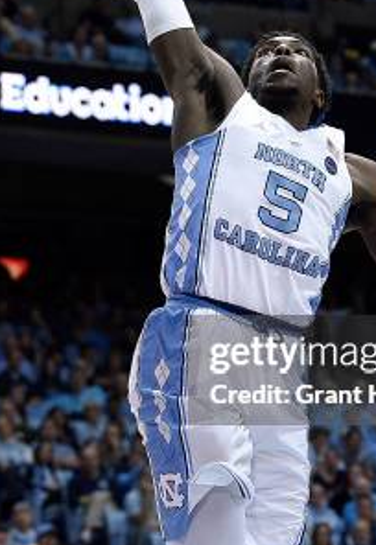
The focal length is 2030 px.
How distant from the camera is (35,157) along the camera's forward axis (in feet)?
54.5

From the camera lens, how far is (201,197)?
430 centimetres

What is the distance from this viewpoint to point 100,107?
51.5 ft

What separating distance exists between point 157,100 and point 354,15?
3.77 metres

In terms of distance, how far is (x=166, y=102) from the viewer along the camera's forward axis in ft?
52.0

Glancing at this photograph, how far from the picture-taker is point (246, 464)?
4.24 m

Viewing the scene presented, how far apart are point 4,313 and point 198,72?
11.9 meters

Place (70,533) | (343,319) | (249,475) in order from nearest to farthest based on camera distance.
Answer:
1. (249,475)
2. (343,319)
3. (70,533)

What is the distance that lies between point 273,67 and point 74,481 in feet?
30.0

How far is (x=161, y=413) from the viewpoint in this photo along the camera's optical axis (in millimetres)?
4264

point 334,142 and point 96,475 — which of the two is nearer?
point 334,142

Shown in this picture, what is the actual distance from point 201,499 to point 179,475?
7cm

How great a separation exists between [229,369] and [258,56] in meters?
0.76

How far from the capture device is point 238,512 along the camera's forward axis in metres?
4.18

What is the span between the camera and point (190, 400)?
13.9 ft

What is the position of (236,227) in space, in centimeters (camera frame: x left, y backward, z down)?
(-10, -429, -10)

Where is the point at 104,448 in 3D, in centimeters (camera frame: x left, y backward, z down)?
(57, -1386, 119)

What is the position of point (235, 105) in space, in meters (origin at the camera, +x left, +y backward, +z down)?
(-0.10, -4.39, -0.36)

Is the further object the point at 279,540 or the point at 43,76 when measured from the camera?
the point at 43,76

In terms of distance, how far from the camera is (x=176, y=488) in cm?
419

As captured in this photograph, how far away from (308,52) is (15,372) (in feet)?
33.8

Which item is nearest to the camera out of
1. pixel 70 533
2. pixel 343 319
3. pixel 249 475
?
pixel 249 475
